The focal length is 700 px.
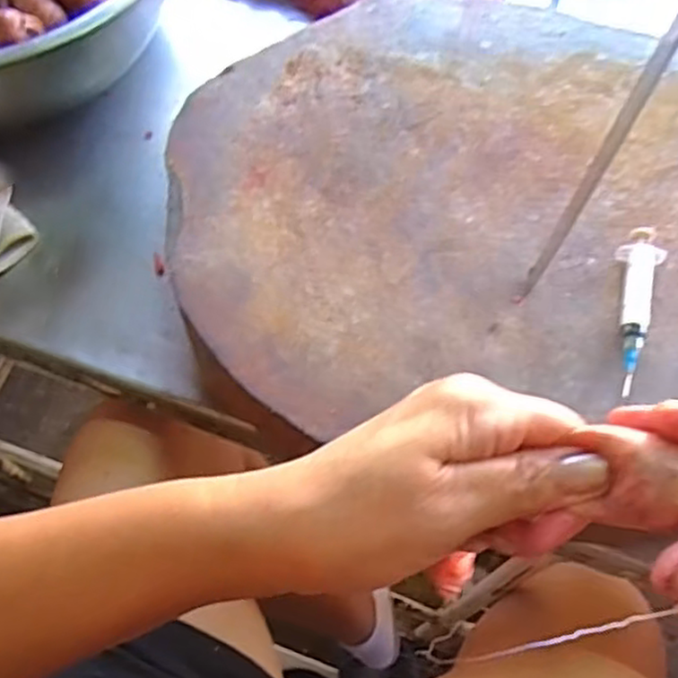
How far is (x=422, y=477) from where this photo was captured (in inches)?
8.32

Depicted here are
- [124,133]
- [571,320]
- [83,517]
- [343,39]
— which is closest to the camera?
[83,517]

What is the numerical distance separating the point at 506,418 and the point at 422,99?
337 mm

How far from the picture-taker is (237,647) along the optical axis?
46.9cm

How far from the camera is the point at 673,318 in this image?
0.427 meters

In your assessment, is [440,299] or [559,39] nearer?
[440,299]

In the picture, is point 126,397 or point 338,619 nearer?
point 126,397

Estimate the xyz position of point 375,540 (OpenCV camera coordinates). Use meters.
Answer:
(0.010, 0.061, 0.206)

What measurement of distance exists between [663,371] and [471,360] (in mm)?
107

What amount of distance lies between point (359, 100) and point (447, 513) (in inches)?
14.36

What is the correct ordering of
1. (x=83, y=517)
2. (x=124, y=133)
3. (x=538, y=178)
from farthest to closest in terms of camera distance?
1. (x=124, y=133)
2. (x=538, y=178)
3. (x=83, y=517)

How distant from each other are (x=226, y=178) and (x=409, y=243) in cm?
12.7

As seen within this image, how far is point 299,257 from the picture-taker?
0.434m

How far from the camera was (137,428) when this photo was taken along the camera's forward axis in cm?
51.6

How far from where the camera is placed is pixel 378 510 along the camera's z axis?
207mm

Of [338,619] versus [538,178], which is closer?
[538,178]

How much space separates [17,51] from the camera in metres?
0.487

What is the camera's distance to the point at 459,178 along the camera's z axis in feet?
1.552

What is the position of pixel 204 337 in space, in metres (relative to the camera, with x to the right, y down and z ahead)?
(-0.079, 0.000, 0.399)

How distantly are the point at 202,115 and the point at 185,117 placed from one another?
0.47 inches

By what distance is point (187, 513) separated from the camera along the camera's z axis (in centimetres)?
22.4

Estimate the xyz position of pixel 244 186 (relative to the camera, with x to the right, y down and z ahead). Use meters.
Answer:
(-0.063, -0.098, 0.459)
